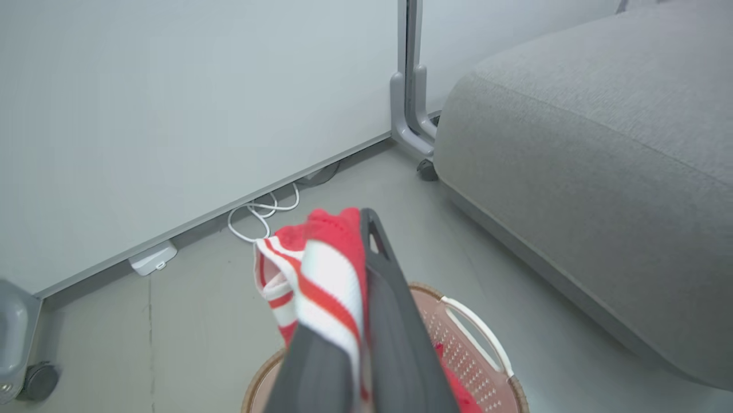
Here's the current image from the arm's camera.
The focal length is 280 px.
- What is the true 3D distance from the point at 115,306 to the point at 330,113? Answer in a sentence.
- In the real scene, the point at 115,306 and the point at 330,113 are separated by 644mm, point to point.
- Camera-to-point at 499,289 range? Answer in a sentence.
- The estimated depth of the point at 499,289 from the camera is 544mm.
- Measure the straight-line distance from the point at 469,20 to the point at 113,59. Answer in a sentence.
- The point at 469,20 and the point at 113,59 sit about 802mm from each other.
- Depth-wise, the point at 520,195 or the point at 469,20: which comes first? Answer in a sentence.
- Out of the point at 520,195 and the point at 469,20, closest to the camera is the point at 520,195.
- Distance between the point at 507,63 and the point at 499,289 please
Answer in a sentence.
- The point at 507,63 and the point at 499,289 sit about 410mm from each other.
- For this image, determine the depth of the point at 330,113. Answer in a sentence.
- The camera sees the point at 330,113 at a depth of 684mm.
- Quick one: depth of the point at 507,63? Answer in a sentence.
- The image puts the point at 507,63 at a depth of 455mm.
